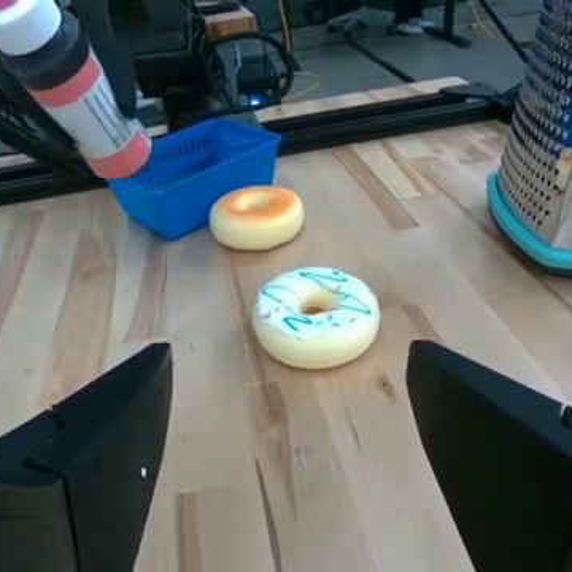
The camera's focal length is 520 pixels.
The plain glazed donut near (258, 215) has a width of 79 mm.
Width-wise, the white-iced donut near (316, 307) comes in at 78 mm.
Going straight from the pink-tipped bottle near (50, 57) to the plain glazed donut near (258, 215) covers 256 mm.
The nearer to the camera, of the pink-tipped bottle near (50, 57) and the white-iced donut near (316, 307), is the pink-tipped bottle.
